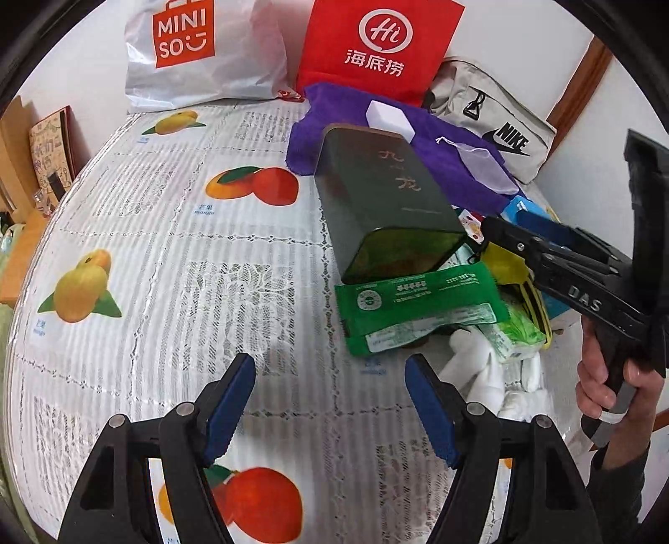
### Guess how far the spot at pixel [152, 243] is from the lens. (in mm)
about 157mm

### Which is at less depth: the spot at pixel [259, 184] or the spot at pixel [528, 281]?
the spot at pixel [528, 281]

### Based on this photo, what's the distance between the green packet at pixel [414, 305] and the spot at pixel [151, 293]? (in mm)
about 179mm

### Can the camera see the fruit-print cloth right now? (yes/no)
yes

